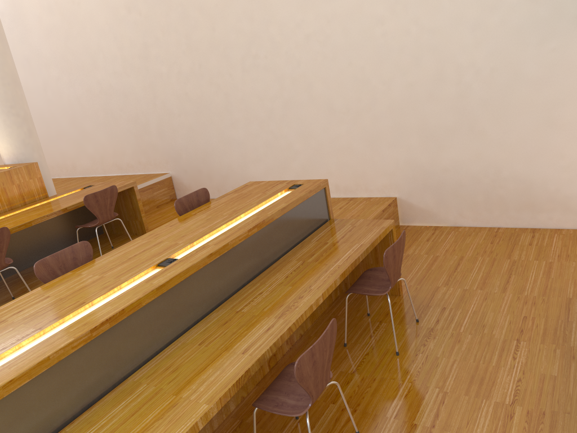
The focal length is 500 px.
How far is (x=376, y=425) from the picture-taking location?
2.57 metres

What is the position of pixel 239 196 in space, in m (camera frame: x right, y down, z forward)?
(-0.38, -0.15, 3.87)

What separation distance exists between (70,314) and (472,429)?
199cm

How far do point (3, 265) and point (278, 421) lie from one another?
2.58 metres

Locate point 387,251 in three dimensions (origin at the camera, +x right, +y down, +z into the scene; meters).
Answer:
(0.58, 0.21, 2.95)

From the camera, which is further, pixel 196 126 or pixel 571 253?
pixel 196 126

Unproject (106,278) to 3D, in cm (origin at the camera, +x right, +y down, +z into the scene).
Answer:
(-97, 33, 266)

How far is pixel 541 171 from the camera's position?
4413mm

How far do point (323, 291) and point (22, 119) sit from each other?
173 inches

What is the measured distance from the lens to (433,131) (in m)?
4.78

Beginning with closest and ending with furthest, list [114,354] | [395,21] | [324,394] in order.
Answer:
[114,354] → [324,394] → [395,21]

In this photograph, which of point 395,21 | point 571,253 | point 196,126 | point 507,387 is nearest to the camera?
point 507,387

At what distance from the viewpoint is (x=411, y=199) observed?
202 inches

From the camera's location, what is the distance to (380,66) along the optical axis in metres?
4.82

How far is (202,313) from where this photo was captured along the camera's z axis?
2721 millimetres

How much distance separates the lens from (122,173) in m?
7.30

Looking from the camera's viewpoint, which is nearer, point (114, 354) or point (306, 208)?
point (114, 354)

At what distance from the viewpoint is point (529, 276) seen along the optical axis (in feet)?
12.3

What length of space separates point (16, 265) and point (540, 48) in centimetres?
520

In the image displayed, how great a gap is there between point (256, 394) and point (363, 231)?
4.37 feet

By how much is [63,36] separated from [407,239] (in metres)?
5.48

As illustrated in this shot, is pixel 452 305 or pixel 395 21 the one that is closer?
pixel 452 305

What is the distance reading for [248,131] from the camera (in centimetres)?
588
